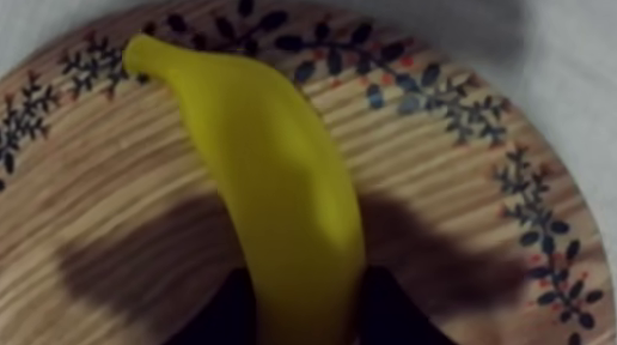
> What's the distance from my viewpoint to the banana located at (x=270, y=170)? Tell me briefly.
Roughly 12.0 cm.
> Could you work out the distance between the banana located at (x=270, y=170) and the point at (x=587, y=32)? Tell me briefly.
12.7 cm or so.
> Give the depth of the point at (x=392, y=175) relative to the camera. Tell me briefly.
Approximately 14.3 cm.
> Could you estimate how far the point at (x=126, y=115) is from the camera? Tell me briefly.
The depth is 14.1 cm.
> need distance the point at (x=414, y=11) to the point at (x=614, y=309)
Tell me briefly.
Just about 13.3 cm.
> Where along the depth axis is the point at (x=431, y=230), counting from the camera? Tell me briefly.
Roughly 14.5 cm.
